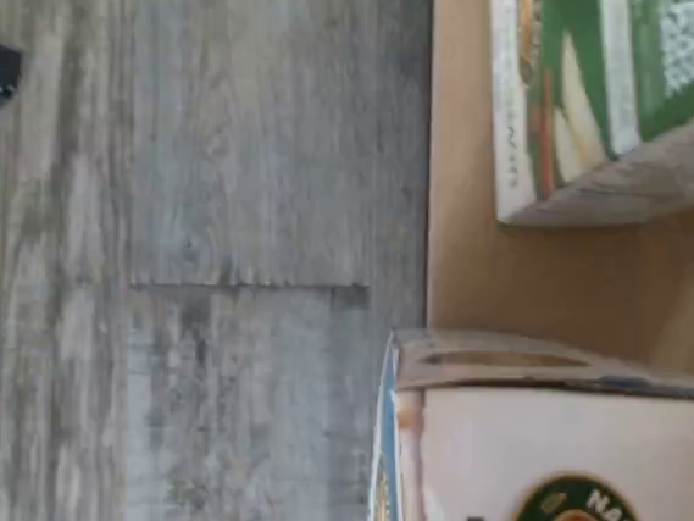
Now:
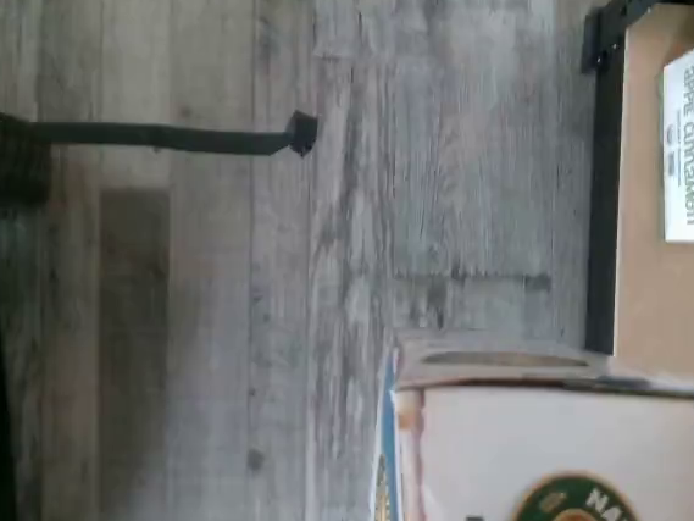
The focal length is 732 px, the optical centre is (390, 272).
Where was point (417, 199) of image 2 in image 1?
[168, 171]
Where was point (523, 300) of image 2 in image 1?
[328, 323]
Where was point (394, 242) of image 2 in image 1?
[132, 235]
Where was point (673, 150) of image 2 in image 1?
[499, 67]
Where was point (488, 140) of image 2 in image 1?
[275, 83]
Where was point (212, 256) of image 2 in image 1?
out of view
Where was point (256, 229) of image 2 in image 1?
out of view
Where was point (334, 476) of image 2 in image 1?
out of view
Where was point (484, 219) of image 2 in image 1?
[269, 199]
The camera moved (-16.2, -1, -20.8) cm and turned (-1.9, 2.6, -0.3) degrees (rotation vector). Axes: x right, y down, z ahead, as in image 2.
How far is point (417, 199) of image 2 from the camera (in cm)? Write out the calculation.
In image 1: (168, 171)
Lens distortion: small
With the camera's turn undone = (168, 171) rotated by (1.9, -2.6, 0.3) degrees = (131, 143)
Disparity in x = 131 − 417 = -286 px
Pixels from centre = 131 − 390 = -259 px
Depth = (focal length × move right − pixels from centre × move ahead) ÷ disparity = (732 × (-16.2) − (-259) × (-20.8)) ÷ (-286) = (-11858.4 − 5387.2) ÷ (-286) = -17245.6 ÷ (-286) = 60.3 cm
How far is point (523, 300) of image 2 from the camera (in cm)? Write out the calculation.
In image 1: (328, 323)
Lens distortion: small
With the camera's turn undone = (328, 323) rotated by (1.9, -2.6, 0.3) degrees = (294, 298)
Disparity in x = 294 − 523 = -229 px
Pixels from centre = 294 − 390 = -96 px
Depth = (focal length × move right − pixels from centre × move ahead) ÷ disparity = (732 × (-16.2) − (-96) × (-20.8)) ÷ (-229) = (-11858.4 − 1996.8) ÷ (-229) = -13855.2 ÷ (-229) = 60.5 cm
